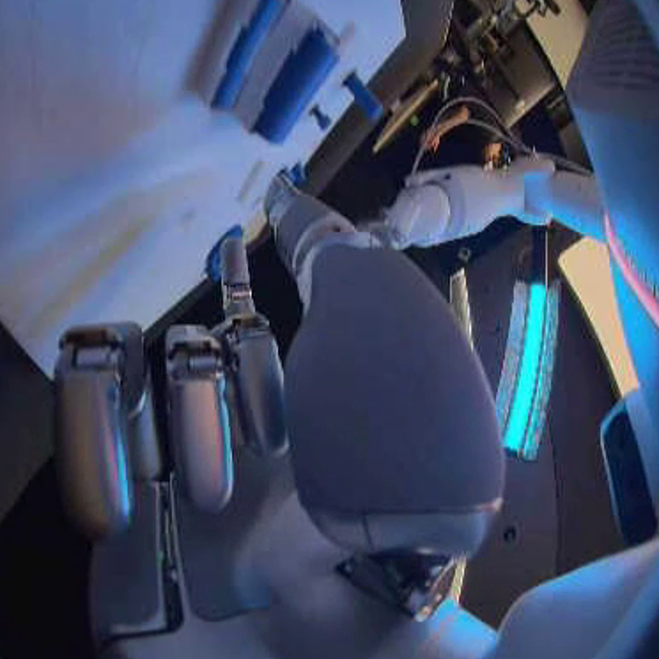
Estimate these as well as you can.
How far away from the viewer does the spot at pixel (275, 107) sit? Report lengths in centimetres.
Approximately 10.6 centimetres
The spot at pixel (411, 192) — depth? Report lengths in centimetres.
Approximately 37.9 centimetres
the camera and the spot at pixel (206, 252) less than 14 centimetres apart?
Nope
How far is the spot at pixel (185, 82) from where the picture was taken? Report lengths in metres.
Approximately 0.068 metres
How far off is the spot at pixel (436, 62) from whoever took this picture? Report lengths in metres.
Approximately 0.474 metres
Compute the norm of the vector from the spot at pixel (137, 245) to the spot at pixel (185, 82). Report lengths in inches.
Approximately 3.9 inches
